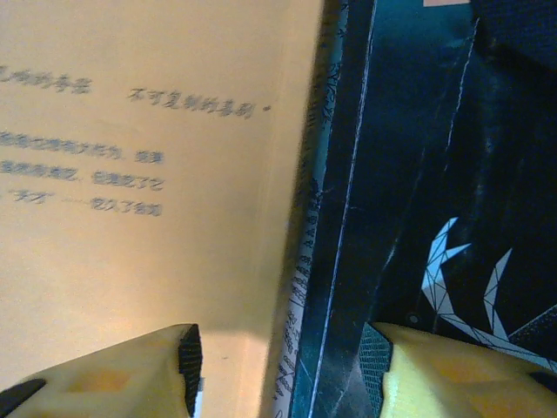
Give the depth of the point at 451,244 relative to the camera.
I'd say 0.084m.

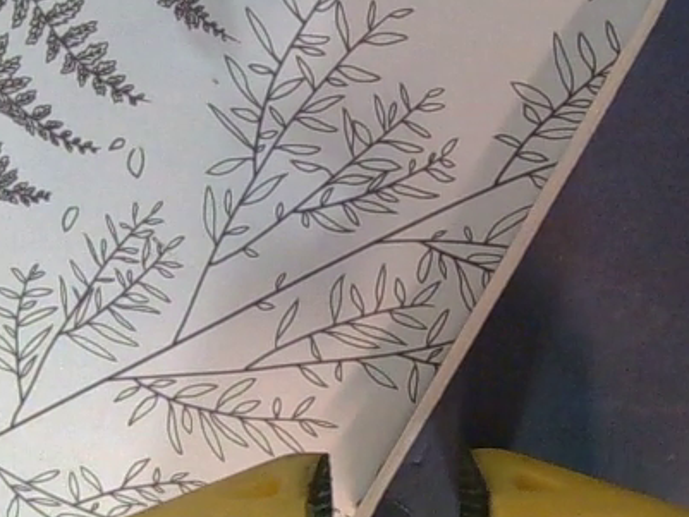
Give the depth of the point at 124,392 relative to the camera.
I'd say 0.127m.

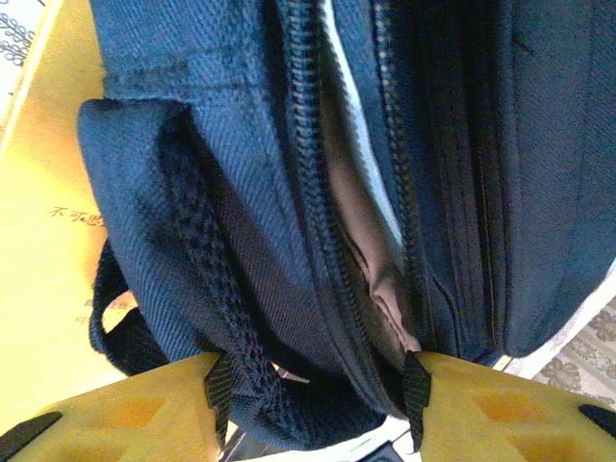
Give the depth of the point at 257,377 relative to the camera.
I'd say 0.090m.

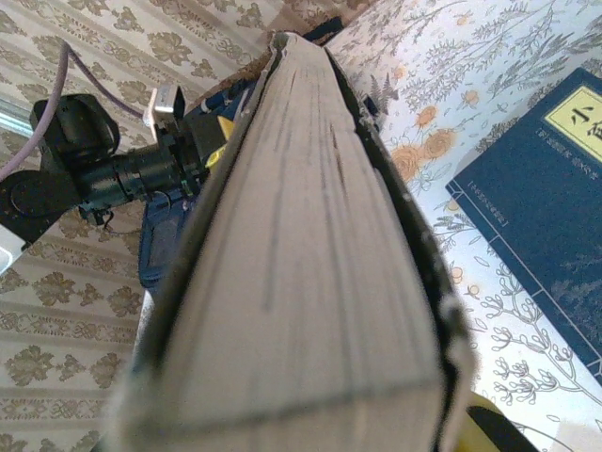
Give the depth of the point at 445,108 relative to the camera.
I'd say 0.357m.

